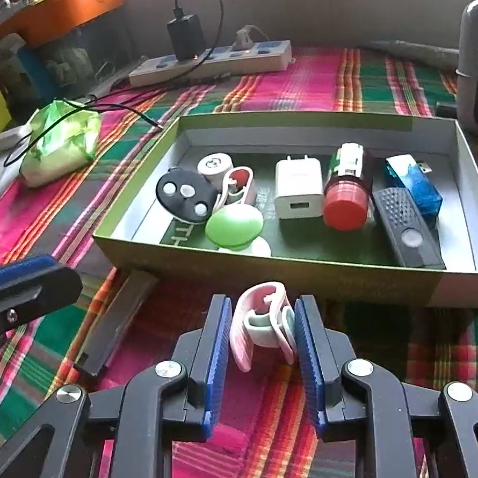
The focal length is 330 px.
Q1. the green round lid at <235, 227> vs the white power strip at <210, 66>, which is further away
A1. It's the white power strip.

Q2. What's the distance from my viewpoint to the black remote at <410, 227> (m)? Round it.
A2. It's 0.17 m away.

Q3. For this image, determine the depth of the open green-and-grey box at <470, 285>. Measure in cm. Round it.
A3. 14 cm or so.

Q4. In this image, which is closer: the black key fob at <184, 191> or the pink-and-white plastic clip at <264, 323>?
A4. That's the pink-and-white plastic clip.

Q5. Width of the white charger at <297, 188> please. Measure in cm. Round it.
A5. roughly 3 cm

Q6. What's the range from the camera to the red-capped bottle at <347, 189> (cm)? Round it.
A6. Maybe 19 cm.

